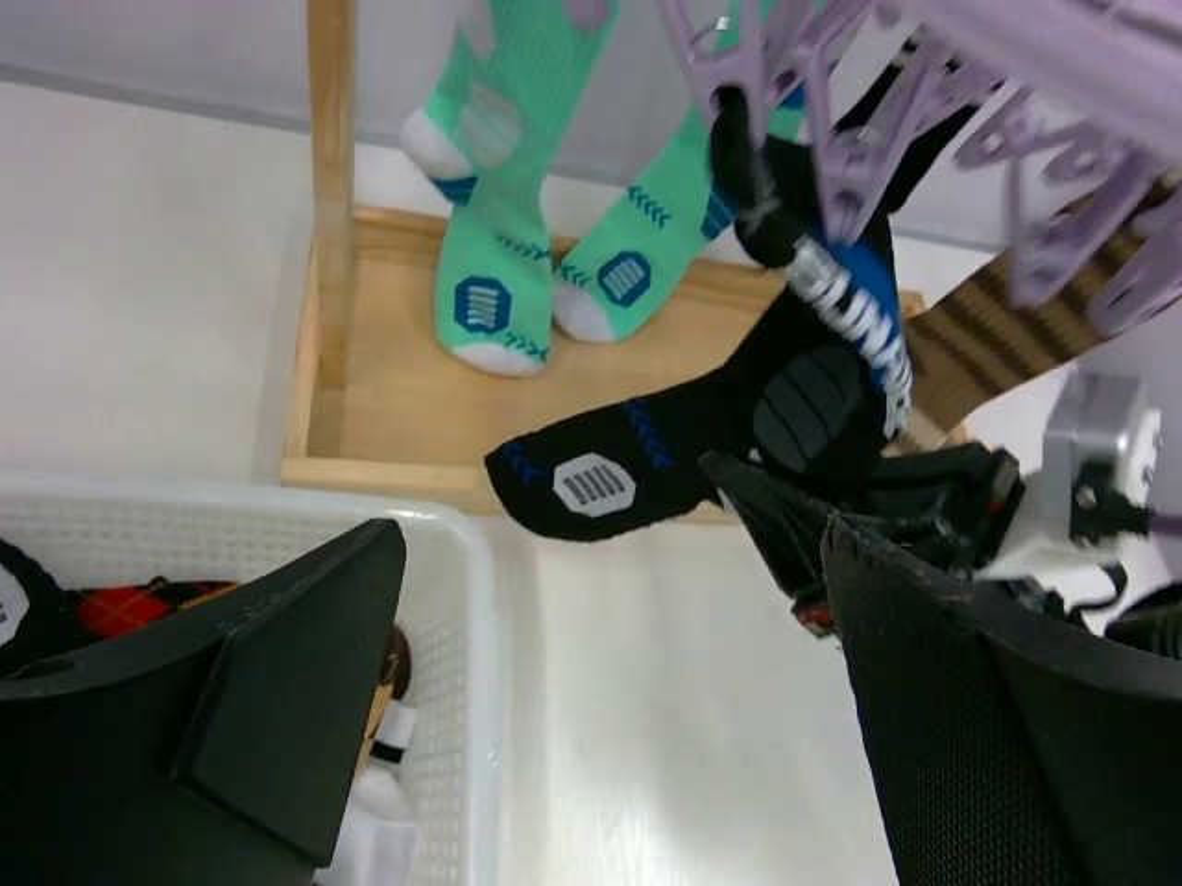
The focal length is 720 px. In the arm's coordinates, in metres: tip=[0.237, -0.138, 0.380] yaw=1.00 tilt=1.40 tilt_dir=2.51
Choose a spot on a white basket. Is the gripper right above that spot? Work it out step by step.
White basket: pixel (96, 534)
Where the gripper would land: (436, 734)
Offset right in the image: about -0.195 m
Offset up in the image: about 0.091 m
Image right, in the arm's axes = (cos(yaw), sin(yaw)) = (cos(1.00), sin(1.00)) = (0.540, 0.841)
Image up, in the arm's axes = (-sin(yaw), cos(yaw)) = (-0.841, 0.540)
Move = offset right * image right + offset up * image up = -0.195 * (0.540, 0.841) + 0.091 * (-0.841, 0.540) = (-0.182, -0.115) m
Target = tip + move = (0.237, -0.138) + (-0.182, -0.115) = (0.055, -0.253) m
Length of the move = sqrt((-0.182)^2 + (-0.115)^2) = 0.215 m
Lined up (within 0.02 m)? 0.215 >= 0.02, so no
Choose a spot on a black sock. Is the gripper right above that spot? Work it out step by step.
Black sock: pixel (795, 397)
Where the gripper would land: (436, 734)
Offset right in the image: about 0.114 m
Offset up in the image: about 0.113 m
Image right, in the arm's axes = (cos(yaw), sin(yaw)) = (cos(1.00), sin(1.00)) = (0.540, 0.841)
Image up, in the arm's axes = (-sin(yaw), cos(yaw)) = (-0.841, 0.540)
Move = offset right * image right + offset up * image up = 0.114 * (0.540, 0.841) + 0.113 * (-0.841, 0.540) = (-0.033, 0.157) m
Target = tip + move = (0.237, -0.138) + (-0.033, 0.157) = (0.204, 0.019) m
Length of the move = sqrt((-0.033)^2 + 0.157^2) = 0.160 m
Lined up (within 0.02 m)? 0.160 >= 0.02, so no
